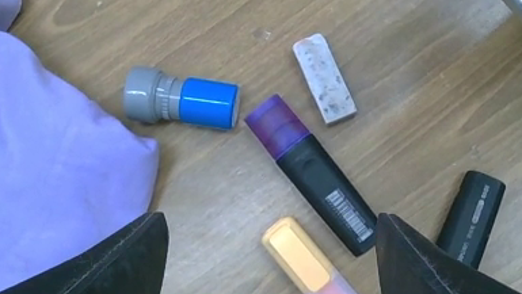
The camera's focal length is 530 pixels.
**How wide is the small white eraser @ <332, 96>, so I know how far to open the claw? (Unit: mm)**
20

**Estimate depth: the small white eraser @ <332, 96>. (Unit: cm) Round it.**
32

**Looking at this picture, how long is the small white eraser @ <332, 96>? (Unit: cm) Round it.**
5

